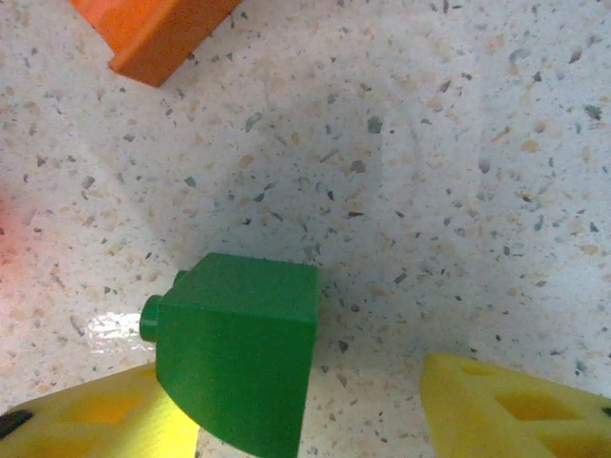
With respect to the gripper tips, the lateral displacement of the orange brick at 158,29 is 2.9 centimeters to the left.
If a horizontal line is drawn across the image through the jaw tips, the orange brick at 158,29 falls above it.
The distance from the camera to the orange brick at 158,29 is 6.8 centimeters.
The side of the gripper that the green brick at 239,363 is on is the left.
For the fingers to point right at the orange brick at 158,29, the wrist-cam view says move up.
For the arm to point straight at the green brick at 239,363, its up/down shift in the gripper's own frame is 1.8 centimeters up.
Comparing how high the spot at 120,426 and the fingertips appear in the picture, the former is lower.
